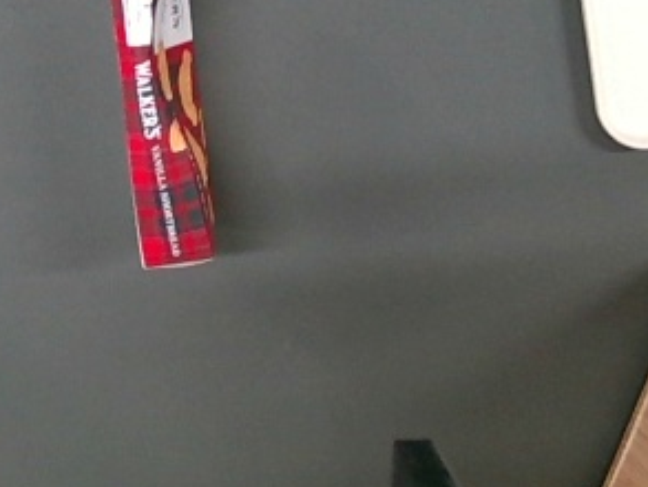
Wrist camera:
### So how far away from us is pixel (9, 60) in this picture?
Maybe 53.5 cm.

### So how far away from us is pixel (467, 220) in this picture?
Maybe 61.2 cm.

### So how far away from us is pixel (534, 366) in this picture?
Maybe 65.2 cm.

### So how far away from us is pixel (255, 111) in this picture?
Maybe 56.8 cm.

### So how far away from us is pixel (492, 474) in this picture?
Maybe 67.5 cm.

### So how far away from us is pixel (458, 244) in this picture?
Maybe 61.6 cm.

